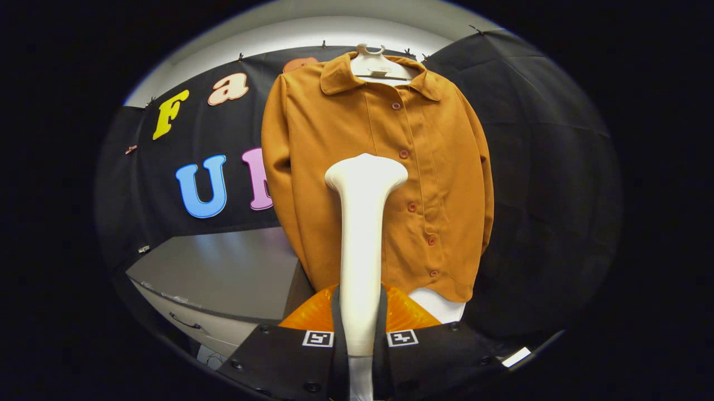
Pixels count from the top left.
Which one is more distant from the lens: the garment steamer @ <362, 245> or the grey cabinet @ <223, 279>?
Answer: the grey cabinet
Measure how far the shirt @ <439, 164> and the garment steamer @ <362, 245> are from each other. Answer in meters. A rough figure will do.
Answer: approximately 0.26 meters
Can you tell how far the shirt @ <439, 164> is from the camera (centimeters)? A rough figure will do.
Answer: approximately 30 centimeters
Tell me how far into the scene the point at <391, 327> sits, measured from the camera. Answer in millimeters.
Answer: approximately 76 millimeters
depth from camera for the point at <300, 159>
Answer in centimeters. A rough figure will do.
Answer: approximately 25 centimeters
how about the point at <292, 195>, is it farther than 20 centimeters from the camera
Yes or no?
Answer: yes
